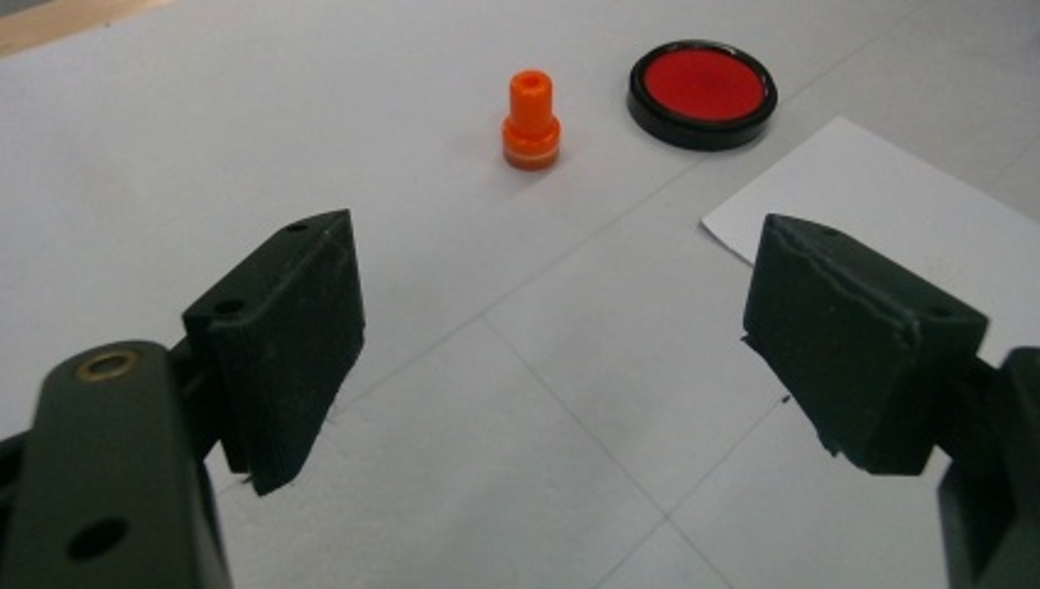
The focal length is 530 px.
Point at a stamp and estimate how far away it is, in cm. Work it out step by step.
Pixel: (533, 119)
Edge pixels: (531, 69), (531, 170)
Apparent size = 170 - 69 = 101 px
Physical size ≈ 4.0 cm
Distance = focal length × physical size / apparent size = 530 × 4.0 / 101 = 21.0 cm
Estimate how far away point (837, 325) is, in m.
0.081
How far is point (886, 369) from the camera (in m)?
0.073
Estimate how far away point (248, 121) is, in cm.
25.2
